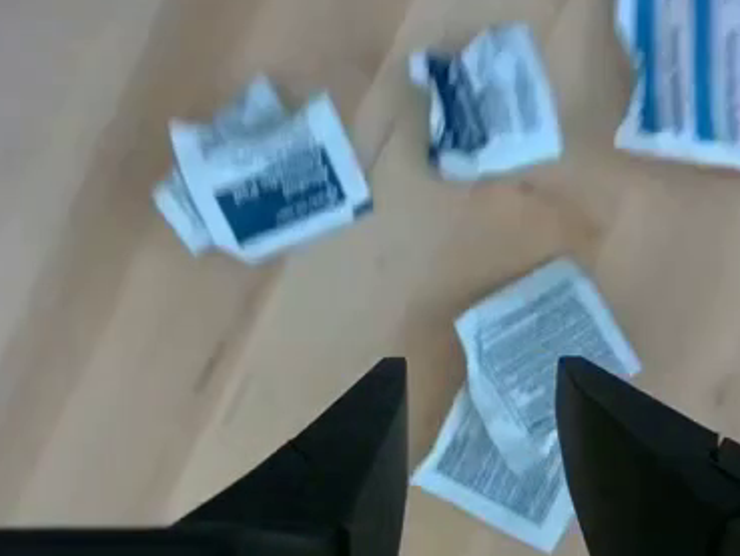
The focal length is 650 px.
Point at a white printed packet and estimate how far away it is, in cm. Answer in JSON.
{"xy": [492, 115], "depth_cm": 20.6}
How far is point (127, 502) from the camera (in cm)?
20.4
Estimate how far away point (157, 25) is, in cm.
21.3
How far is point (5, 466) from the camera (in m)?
0.205
